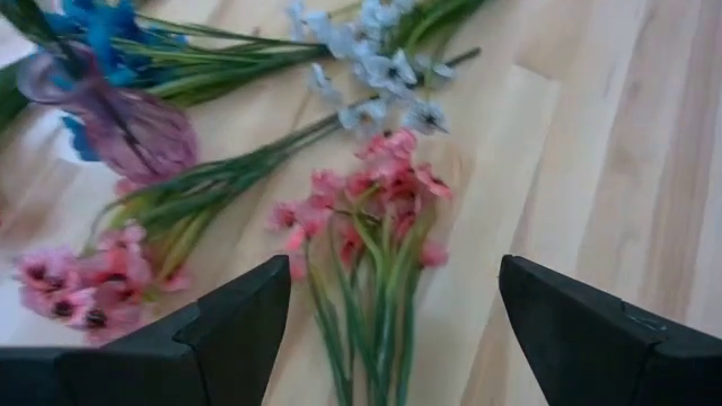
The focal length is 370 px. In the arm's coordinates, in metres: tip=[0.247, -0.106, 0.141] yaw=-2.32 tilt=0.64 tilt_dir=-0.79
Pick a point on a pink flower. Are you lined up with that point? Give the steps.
Pink flower: at (434, 184)
Where the gripper would land, going straight down: (375, 293)
Error right in the picture ≈ 0.039 m
Error up in the picture ≈ 0.069 m
Picture right, in the arm's axes = (cos(yaw), sin(yaw)) = (cos(-2.32), sin(-2.32)) = (-0.681, -0.732)
Picture up, in the arm's axes = (-sin(yaw), cos(yaw)) = (0.732, -0.681)
Move = error right × picture right + error up × picture up = 0.039 × (-0.681, -0.732) + 0.069 × (0.732, -0.681) = (0.024, -0.076) m
New position = tip + move = (0.247, -0.106) + (0.024, -0.076) = (0.271, -0.182) m
Distance to move = √(0.024² + (-0.076)²) = 0.080 m
Lined up (within 0.02 m)? 0.080 ≥ 0.02, so no
